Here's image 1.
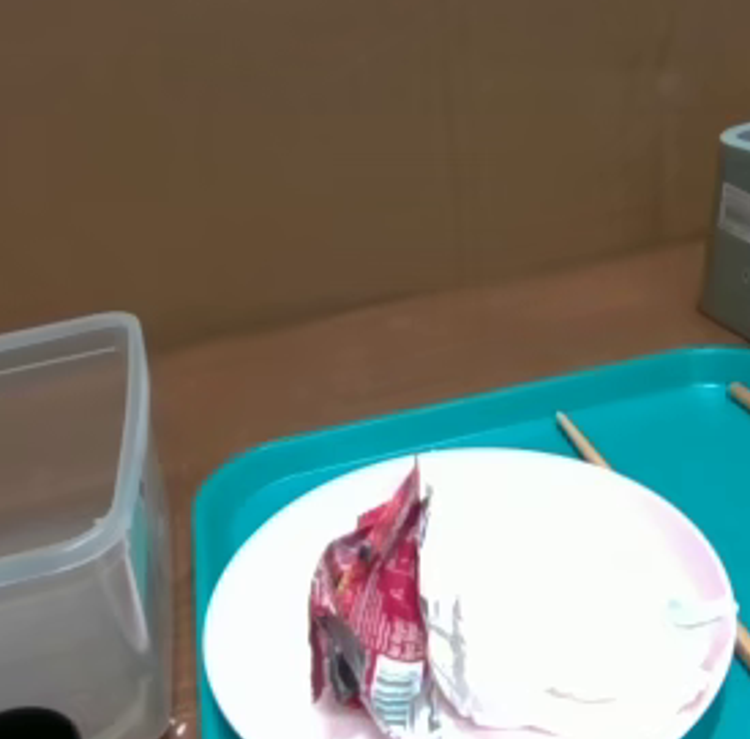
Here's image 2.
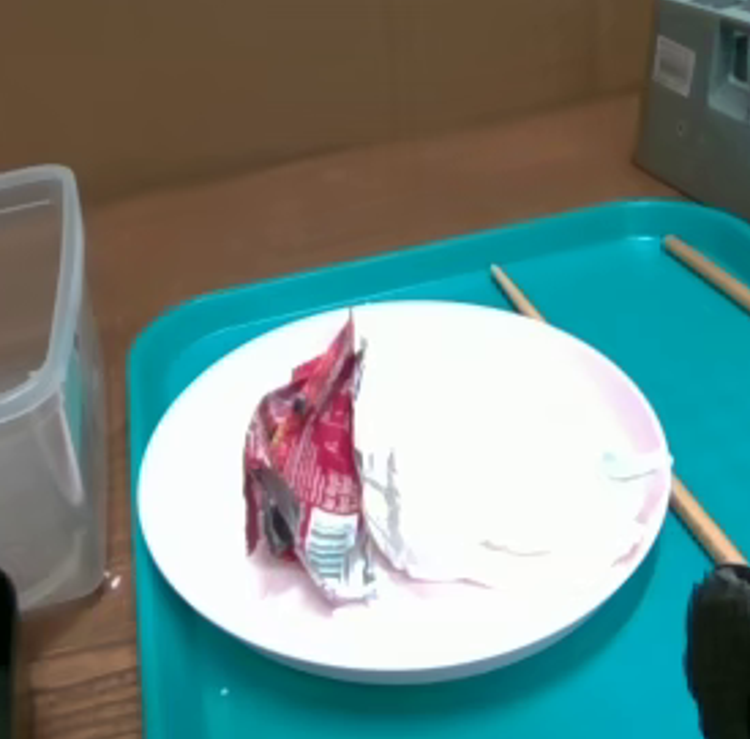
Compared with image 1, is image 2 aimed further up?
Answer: no
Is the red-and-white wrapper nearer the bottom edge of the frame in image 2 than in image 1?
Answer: no
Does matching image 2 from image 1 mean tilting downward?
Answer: yes
